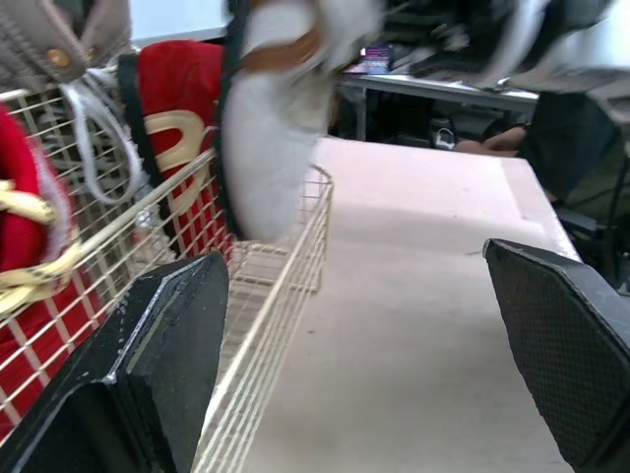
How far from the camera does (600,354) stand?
0.060 metres

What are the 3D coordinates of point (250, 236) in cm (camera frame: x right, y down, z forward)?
(-3.3, 0.2, 18.8)

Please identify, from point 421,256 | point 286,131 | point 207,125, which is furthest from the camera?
point 421,256

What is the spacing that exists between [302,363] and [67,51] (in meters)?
0.235

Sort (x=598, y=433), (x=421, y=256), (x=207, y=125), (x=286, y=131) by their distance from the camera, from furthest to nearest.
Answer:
(x=421, y=256) > (x=207, y=125) > (x=286, y=131) > (x=598, y=433)

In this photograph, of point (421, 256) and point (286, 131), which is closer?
point (286, 131)

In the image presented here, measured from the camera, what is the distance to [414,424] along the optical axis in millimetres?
239

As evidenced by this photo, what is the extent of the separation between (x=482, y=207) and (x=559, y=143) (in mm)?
486

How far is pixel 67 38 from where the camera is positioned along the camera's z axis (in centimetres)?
19.3

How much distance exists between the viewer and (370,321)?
12.44 inches

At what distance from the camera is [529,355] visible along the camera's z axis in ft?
0.262

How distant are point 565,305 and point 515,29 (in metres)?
0.158

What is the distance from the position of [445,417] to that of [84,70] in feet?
0.964

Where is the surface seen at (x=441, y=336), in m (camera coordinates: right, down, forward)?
(0.097, 0.082, 0.302)

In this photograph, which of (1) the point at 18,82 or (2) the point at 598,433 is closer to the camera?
(2) the point at 598,433

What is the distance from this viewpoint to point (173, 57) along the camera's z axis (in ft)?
0.756

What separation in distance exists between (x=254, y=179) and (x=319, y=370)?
0.523 ft

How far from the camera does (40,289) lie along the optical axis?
123mm

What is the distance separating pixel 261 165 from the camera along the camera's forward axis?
172 millimetres

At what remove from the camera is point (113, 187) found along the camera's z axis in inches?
9.05

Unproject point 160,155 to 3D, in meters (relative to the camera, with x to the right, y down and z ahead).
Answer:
(-0.101, -0.049, 0.247)

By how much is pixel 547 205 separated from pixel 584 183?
1.422 feet

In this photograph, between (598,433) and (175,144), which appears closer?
(598,433)
